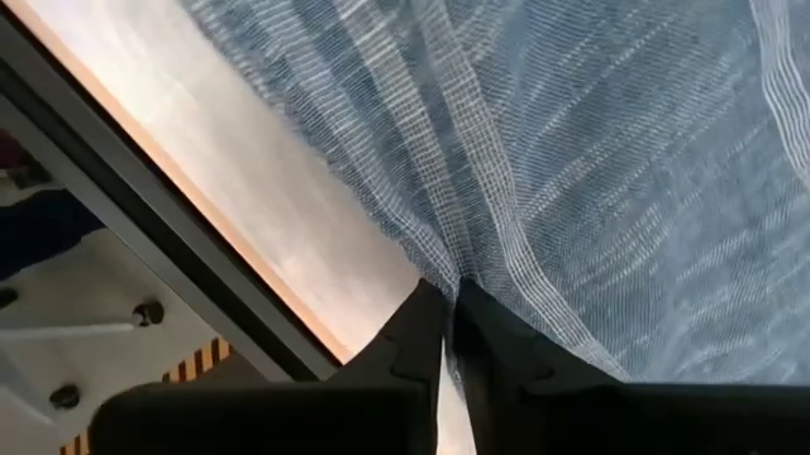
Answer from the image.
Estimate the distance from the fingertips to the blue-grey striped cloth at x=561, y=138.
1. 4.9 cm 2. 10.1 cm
1. 4.9 cm
